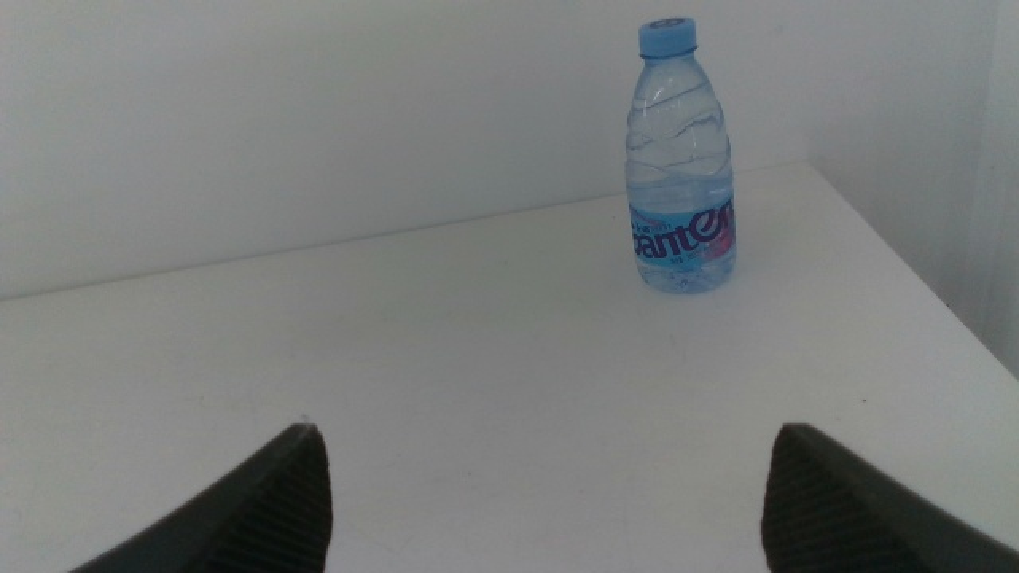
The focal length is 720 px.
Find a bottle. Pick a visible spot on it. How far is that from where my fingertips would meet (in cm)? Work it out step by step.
Where the fingertips would meet: at (543, 484), depth ≈ 11.9 cm
Bottle: at (677, 137), depth ≈ 42.4 cm
Ahead = object depth − fingertip depth = 42.4 − 11.9 = 30.5 cm
Right of the fingertips ≈ 9.8 cm
Down from the fingertips ≈ -12.2 cm
Total distance = √(ahead² + right² + down²) = √(30.5² + 9.8² + (-12.2)²) = 34.3 cm
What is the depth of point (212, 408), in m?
0.453
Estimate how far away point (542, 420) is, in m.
0.384
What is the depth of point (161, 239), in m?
0.648
